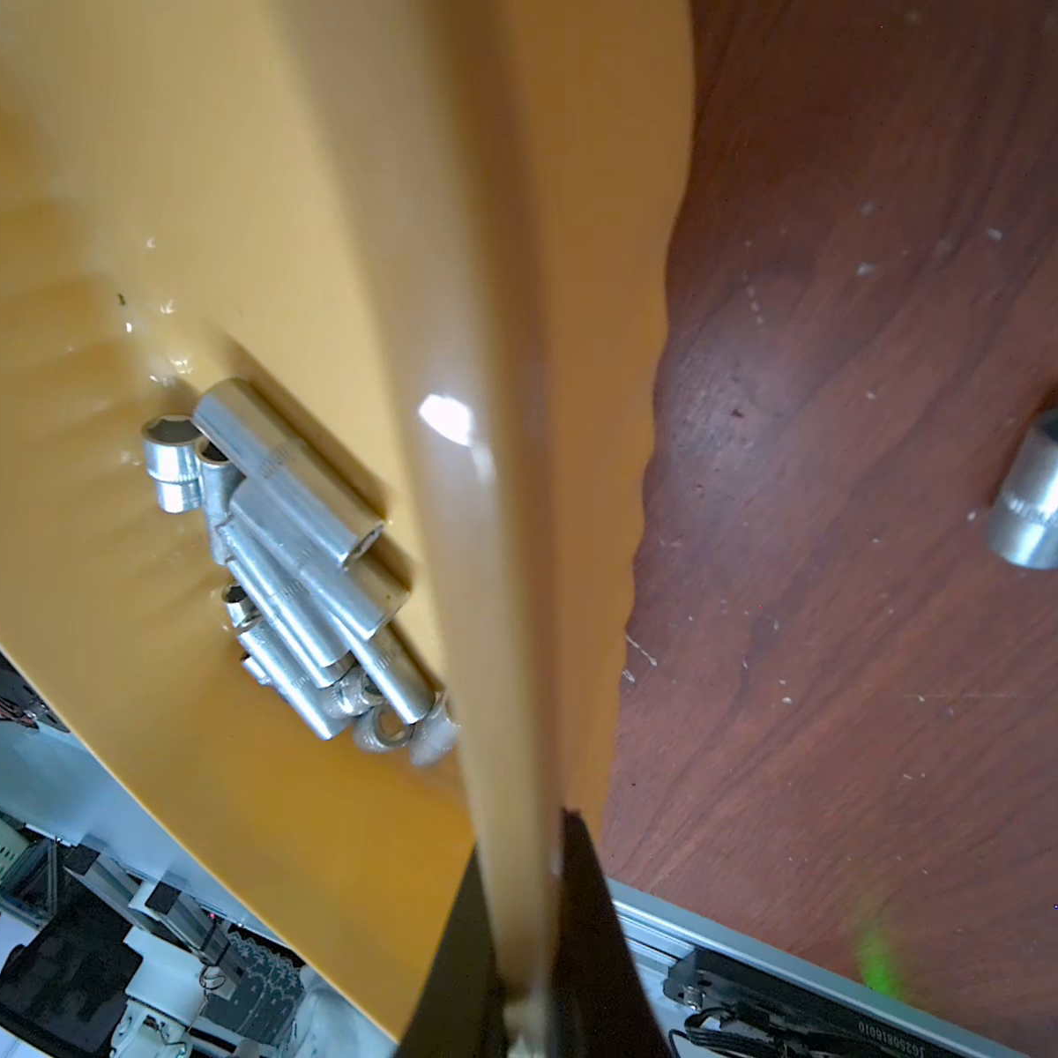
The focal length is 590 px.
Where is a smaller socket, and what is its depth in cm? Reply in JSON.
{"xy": [168, 435], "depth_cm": 17.2}
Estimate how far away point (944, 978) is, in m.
0.261
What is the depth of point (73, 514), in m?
0.184
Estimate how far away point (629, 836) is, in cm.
26.6
